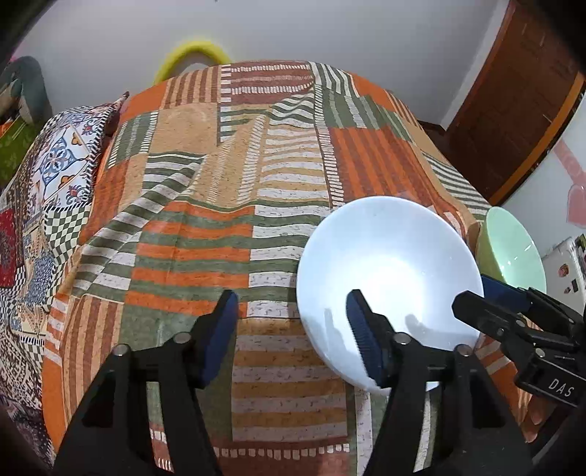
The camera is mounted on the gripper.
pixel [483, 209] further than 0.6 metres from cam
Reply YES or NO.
NO.
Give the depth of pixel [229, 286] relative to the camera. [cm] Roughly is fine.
The depth is 17 centimetres.
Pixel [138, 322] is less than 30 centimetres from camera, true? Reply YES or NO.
YES.
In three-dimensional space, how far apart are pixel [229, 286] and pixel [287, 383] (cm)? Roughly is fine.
Approximately 9 centimetres.
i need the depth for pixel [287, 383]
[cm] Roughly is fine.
It's roughly 14 centimetres from the lens.
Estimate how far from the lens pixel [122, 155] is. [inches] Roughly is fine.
Close to 11 inches.
